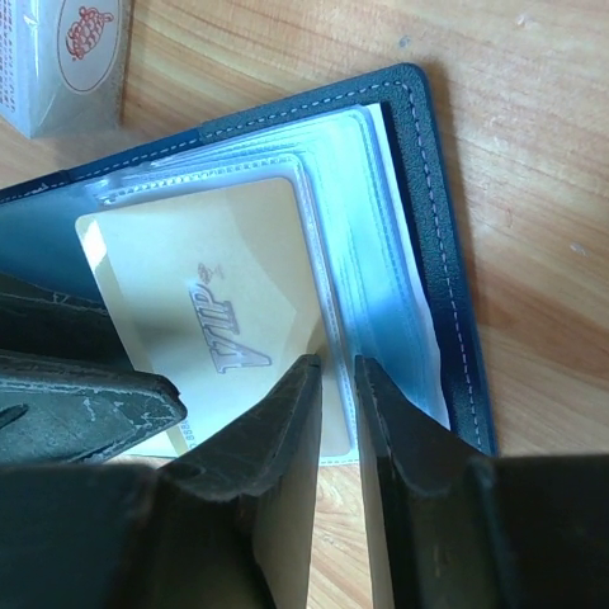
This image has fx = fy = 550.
Which of the pocketed tan credit card at (198, 256) or the white packet at (34, 51) does not have the other one to its right, from the camera's view?

The pocketed tan credit card

If a robot sorting these two by position mixed up its rule and ordered them right-to-left instead of left-to-right, which comes first, the pocketed tan credit card at (198, 256) or the white packet at (34, 51)?

The pocketed tan credit card

